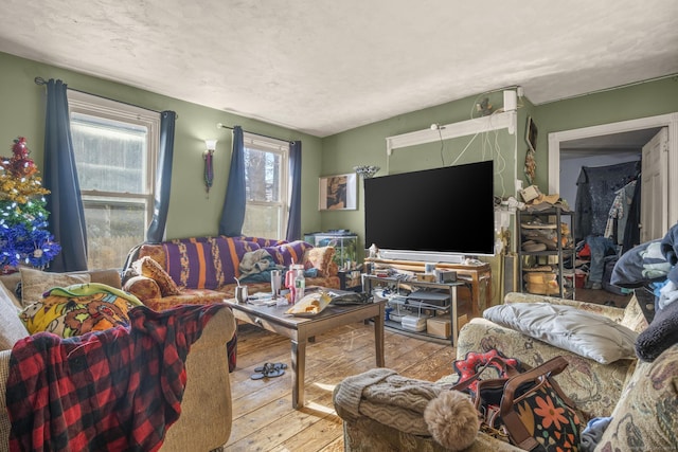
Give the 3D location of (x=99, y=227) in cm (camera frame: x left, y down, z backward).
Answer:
(240, 1, -340)

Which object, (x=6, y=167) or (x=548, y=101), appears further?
(x=548, y=101)

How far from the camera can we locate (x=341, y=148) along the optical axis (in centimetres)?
518

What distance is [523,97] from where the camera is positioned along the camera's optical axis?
3.66 m

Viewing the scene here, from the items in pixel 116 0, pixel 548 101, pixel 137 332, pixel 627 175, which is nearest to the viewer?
pixel 137 332

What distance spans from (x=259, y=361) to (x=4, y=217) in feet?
6.93

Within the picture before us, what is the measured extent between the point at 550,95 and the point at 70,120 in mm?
4878

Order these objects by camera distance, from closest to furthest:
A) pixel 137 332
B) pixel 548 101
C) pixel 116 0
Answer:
1. pixel 137 332
2. pixel 116 0
3. pixel 548 101

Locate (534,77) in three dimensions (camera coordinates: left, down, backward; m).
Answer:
(-1.88, -1.43, -3.27)

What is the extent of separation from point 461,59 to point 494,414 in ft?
9.40

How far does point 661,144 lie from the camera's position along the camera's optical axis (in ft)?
10.8

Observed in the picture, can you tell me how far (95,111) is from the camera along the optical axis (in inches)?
130

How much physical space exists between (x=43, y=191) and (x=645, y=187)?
19.4 feet

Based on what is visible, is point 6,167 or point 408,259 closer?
point 6,167

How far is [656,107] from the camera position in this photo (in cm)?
325

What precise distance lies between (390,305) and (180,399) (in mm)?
2761

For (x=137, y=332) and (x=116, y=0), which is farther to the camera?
(x=116, y=0)

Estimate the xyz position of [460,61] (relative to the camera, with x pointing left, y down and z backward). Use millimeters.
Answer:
(-1057, -1431, -2955)

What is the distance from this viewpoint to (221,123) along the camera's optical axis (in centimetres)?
424

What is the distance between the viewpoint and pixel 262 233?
4.76m

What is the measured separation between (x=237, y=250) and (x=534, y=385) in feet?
11.4

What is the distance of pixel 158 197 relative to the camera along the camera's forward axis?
3.64m

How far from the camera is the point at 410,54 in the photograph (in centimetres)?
284
